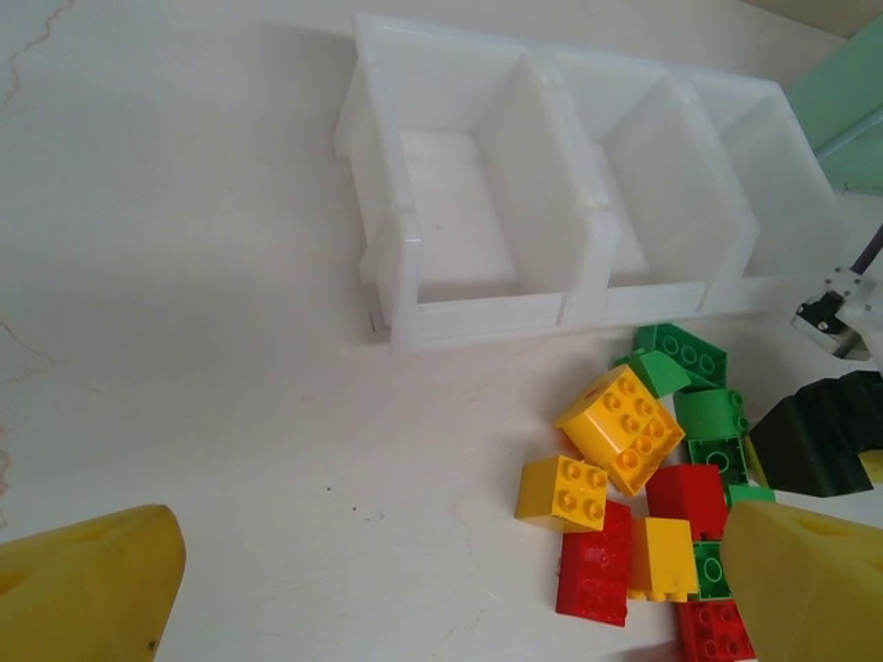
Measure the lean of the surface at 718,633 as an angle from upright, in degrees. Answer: 88
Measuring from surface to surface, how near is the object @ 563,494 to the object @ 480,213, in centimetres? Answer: 6.9
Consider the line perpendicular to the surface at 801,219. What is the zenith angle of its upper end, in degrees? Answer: 90
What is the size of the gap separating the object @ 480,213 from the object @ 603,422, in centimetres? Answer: 4.1
